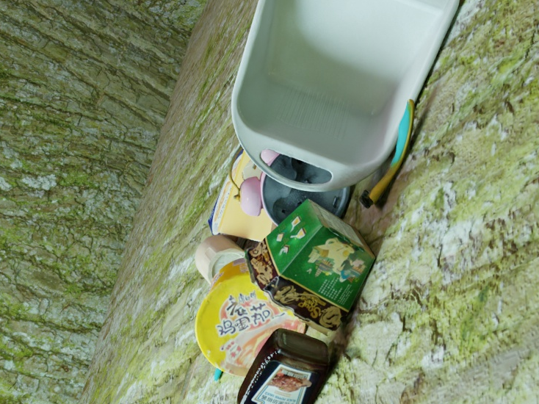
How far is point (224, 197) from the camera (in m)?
1.286
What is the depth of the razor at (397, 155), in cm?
76.9
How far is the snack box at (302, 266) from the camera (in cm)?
77.7
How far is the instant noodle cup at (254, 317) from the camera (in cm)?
88.9
